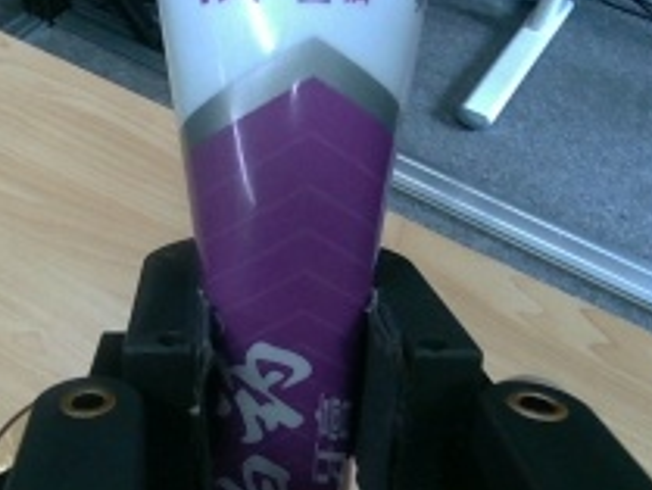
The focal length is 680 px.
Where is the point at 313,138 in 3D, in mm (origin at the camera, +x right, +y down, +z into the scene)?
(-2, -12, 80)

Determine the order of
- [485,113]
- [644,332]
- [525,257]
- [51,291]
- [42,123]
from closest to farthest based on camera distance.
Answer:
1. [51,291]
2. [644,332]
3. [42,123]
4. [525,257]
5. [485,113]

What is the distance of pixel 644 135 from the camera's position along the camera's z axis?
144.1 cm

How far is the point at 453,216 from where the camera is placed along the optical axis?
4.139ft

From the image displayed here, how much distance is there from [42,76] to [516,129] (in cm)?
110.5

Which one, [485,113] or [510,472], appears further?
[485,113]

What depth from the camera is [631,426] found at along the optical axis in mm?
367

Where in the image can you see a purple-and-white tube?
(285,188)

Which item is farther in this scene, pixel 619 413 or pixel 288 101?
pixel 619 413

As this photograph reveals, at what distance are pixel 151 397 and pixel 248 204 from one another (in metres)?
0.025

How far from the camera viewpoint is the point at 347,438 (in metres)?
0.093

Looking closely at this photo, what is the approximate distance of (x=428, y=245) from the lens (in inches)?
16.61

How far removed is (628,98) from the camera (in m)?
1.510

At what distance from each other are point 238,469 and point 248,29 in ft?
0.182

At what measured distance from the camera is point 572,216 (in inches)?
50.63

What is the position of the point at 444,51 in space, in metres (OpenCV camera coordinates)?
(0.248, -0.419, 1.553)

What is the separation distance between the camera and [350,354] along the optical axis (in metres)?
0.090

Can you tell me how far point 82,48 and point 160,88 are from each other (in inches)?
8.67
